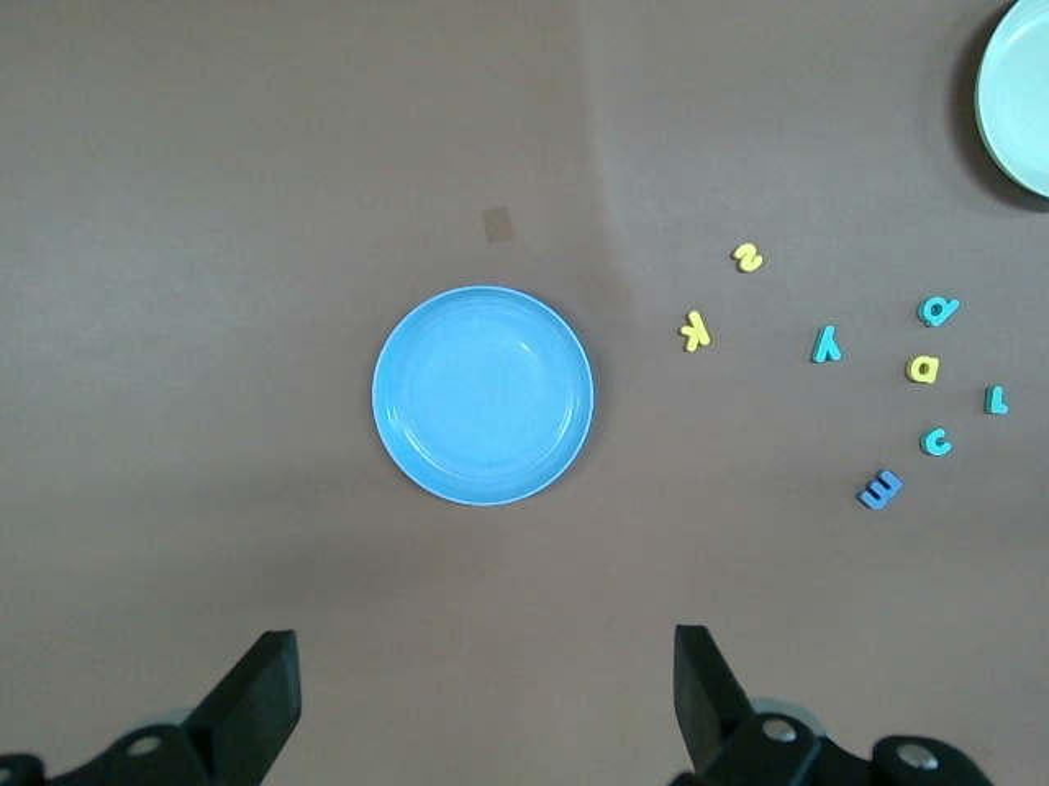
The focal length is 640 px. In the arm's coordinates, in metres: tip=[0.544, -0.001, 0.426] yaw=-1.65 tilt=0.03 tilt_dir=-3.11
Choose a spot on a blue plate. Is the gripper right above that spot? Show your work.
Blue plate: pixel (482, 388)
Going straight down, the gripper lands at: (517, 413)
Gap right in the picture ≈ -0.032 m
Gap up in the picture ≈ 0.023 m
Picture right, in the arm's axes = (cos(yaw), sin(yaw)) = (cos(-1.65), sin(-1.65)) = (-0.079, -0.997)
Picture up, in the arm's axes = (-sin(yaw), cos(yaw)) = (0.997, -0.079)
Move = gap right × picture right + gap up × picture up = -0.032 × (-0.079, -0.997) + 0.023 × (0.997, -0.079) = (0.025, 0.030) m
Goal = tip + move = (0.544, -0.001) + (0.025, 0.030) = (0.569, 0.029) m
Length of the move = √(0.025² + 0.030²) = 0.039 m
Lined up (within 0.02 m)? 0.039 ≥ 0.02, so no
